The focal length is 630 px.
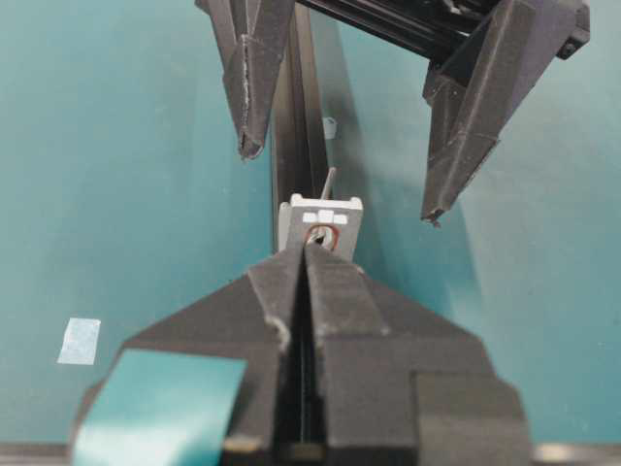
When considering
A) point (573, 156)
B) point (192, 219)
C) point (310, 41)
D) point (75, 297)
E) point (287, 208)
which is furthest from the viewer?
point (573, 156)

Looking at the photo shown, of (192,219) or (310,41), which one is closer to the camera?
(192,219)

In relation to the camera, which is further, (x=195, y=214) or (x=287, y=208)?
(x=195, y=214)

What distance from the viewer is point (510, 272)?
0.244m

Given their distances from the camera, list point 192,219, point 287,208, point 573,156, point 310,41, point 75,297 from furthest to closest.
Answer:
point 573,156, point 310,41, point 192,219, point 75,297, point 287,208

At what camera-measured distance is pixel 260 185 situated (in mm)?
256

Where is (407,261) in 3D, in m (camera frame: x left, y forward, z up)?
(-0.038, 0.240, -0.008)

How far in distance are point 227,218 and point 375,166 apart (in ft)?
0.245

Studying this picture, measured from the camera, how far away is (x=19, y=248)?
21.5 centimetres

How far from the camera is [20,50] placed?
298 mm

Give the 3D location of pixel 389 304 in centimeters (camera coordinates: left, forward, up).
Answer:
(-1.3, 10.0, -1.0)

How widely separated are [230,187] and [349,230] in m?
0.096

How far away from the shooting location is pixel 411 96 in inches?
12.70

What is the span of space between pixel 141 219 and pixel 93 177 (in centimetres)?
3.0

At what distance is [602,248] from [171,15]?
246mm

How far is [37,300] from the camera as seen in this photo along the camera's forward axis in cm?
20.2

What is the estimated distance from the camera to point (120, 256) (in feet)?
0.720

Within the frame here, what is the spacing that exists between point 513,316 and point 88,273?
0.150 m

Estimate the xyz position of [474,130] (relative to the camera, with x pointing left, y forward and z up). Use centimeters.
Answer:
(-4.3, 16.2, 2.8)

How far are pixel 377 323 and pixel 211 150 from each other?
0.191 meters

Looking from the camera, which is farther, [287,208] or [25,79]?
[25,79]

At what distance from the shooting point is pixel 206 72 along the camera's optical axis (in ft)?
1.011

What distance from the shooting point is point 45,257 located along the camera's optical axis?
0.214m
